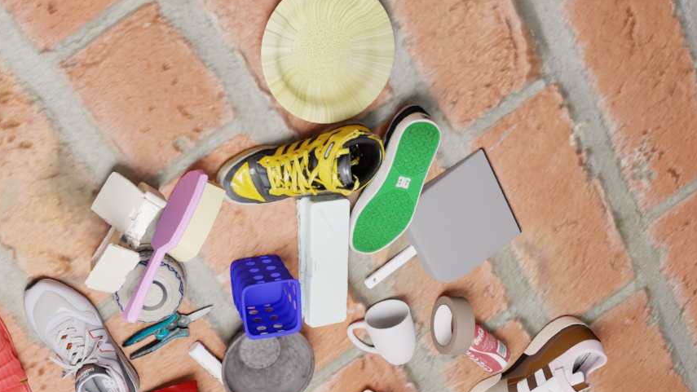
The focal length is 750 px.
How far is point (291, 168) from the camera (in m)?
0.988
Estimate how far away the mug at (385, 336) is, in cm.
119.8
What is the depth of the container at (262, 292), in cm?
109.3
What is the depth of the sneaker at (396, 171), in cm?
109.8
